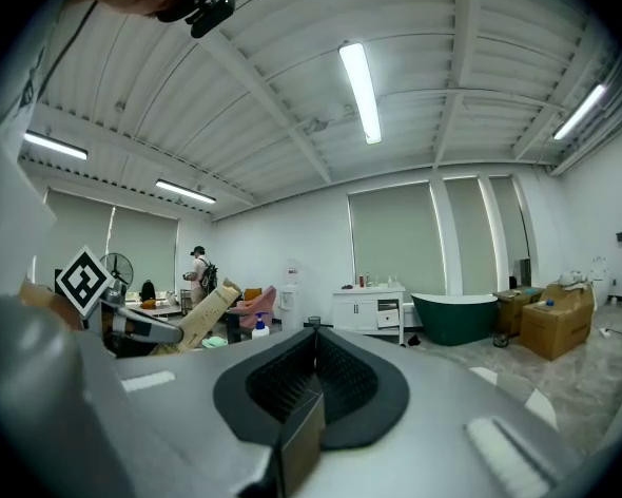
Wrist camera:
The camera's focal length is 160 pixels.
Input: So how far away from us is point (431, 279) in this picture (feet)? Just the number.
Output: 8.9
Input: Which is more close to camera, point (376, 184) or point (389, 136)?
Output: point (389, 136)
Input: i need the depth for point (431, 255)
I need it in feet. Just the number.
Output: 9.1
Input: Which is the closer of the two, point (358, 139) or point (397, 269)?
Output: point (358, 139)
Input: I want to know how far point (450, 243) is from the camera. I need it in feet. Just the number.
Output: 8.4
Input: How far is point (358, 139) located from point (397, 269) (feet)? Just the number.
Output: 8.6
